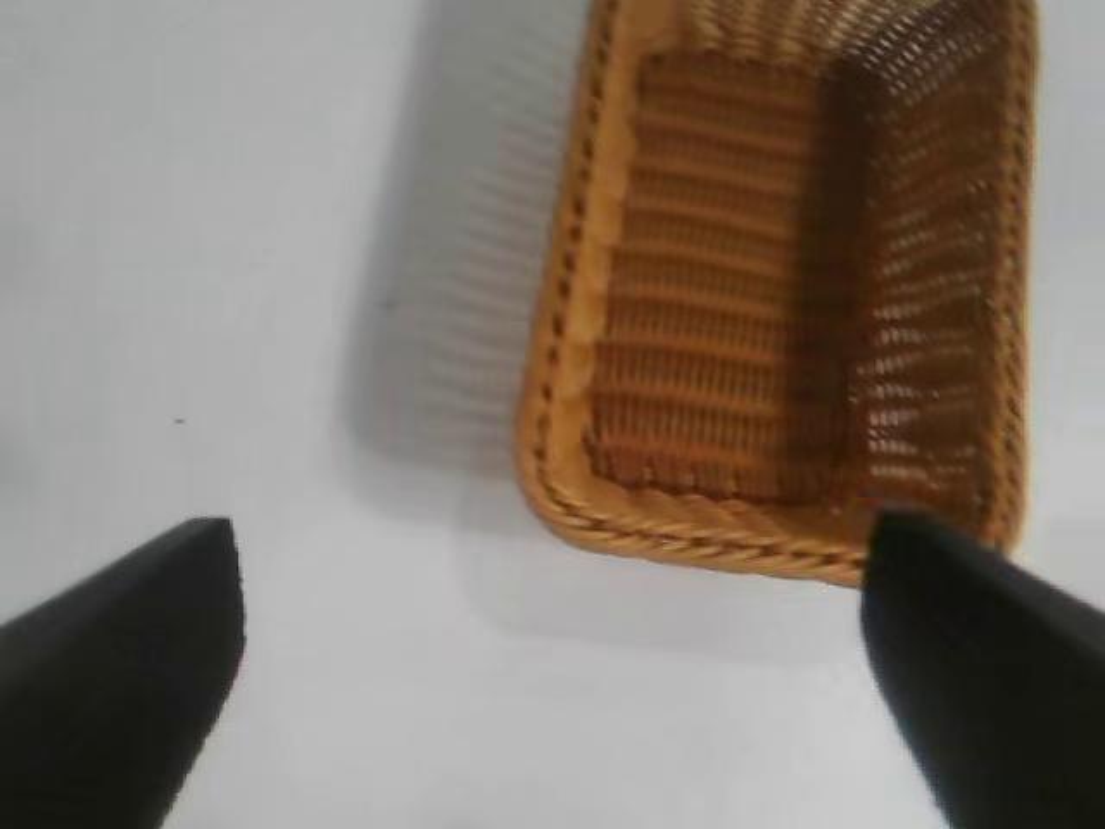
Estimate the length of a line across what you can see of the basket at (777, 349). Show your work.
Physical span ~ 18.6 cm
Edge pixels: (545, 282), (1025, 295)
Span in the image = sqrt((1025 - 545)**2 + (295 - 282)**2) = 480 px
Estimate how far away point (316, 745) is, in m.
0.36
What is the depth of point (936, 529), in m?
0.11
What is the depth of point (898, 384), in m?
0.39
